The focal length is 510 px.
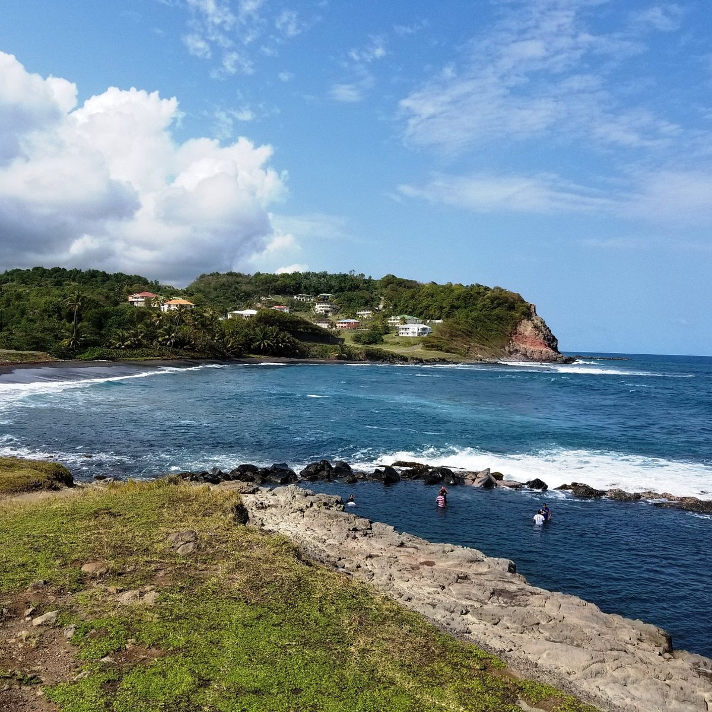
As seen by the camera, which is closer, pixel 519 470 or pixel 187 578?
pixel 187 578

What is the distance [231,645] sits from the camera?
984 cm

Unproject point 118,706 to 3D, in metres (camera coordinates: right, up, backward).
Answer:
(-3.77, -5.56, -8.09)

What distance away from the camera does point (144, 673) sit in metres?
8.91

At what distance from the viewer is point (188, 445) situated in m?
35.8

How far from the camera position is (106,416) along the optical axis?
43.7 m

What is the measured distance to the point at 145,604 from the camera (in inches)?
437

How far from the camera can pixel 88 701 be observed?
26.8ft

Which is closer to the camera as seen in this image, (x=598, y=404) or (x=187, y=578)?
(x=187, y=578)

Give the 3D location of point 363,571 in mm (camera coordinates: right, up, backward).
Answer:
(224, -6508, -15445)

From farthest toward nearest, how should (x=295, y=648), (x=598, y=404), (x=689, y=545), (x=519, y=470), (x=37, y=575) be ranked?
(x=598, y=404) → (x=519, y=470) → (x=689, y=545) → (x=37, y=575) → (x=295, y=648)

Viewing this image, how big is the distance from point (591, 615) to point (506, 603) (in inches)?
86.7

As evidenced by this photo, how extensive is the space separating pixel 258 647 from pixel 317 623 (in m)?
1.53

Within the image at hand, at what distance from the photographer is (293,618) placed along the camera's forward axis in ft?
36.2

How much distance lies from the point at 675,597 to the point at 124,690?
56.1 feet

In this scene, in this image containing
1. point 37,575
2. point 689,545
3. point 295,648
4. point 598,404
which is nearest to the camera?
point 295,648

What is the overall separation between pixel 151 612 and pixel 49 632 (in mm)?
1850

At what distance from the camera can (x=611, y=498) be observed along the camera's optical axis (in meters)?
27.5

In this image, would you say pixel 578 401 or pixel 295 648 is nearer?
pixel 295 648

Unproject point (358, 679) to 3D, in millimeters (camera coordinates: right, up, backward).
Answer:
(37, -5820, -9180)

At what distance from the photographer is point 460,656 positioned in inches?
411

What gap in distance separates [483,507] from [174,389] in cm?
4782

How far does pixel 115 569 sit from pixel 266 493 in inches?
450
